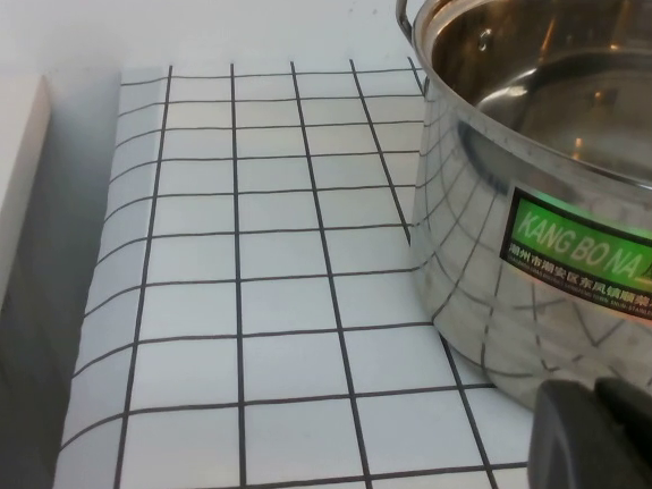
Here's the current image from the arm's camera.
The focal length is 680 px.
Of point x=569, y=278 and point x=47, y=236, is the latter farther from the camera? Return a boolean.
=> True
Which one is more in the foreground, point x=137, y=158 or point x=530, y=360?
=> Between point x=137, y=158 and point x=530, y=360, the one that comes first in depth is point x=530, y=360.
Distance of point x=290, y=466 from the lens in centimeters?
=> Seen from the camera, point x=290, y=466 lies at a depth of 28.1 centimeters.
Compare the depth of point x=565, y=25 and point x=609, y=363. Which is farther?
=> Depth comparison of point x=565, y=25 and point x=609, y=363: the farther is point x=565, y=25.
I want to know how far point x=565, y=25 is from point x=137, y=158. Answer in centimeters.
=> Point x=137, y=158 lies at a distance from point x=565, y=25 of about 28.0 centimeters.
